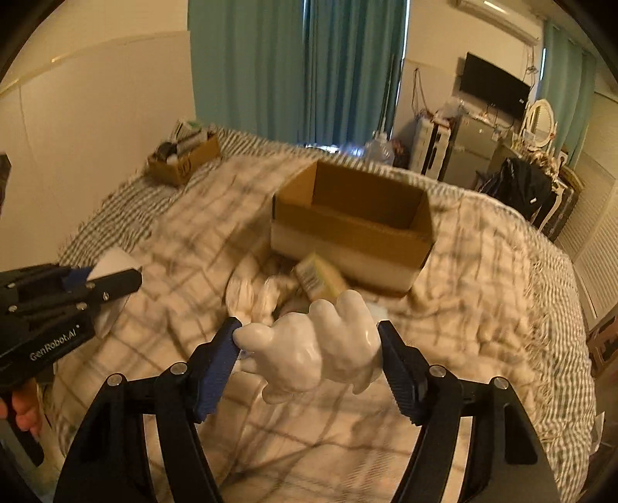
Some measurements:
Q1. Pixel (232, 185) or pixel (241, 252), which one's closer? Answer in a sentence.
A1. Pixel (241, 252) sits closer.

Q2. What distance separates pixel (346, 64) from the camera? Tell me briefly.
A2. Estimated at 1703 mm.

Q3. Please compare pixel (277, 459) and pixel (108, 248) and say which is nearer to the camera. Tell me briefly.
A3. Pixel (277, 459), by the look of it.

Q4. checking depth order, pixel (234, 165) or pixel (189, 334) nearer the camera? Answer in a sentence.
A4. Pixel (189, 334) is nearer the lens.

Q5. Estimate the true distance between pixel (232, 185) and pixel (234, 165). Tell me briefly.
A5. About 116 mm, straight-line.

